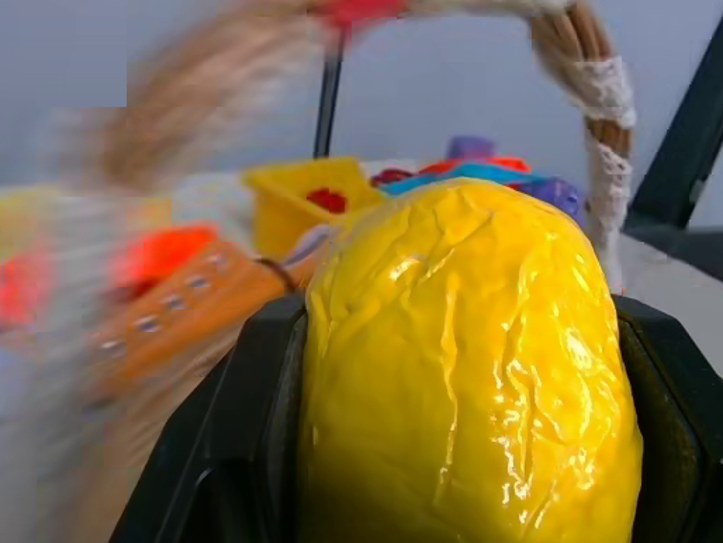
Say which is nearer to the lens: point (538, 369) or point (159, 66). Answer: point (538, 369)
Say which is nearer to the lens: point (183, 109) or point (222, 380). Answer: point (222, 380)
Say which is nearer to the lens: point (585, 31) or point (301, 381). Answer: point (301, 381)
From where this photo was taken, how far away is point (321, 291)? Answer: approx. 80 mm
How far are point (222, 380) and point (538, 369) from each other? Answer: approx. 38 mm
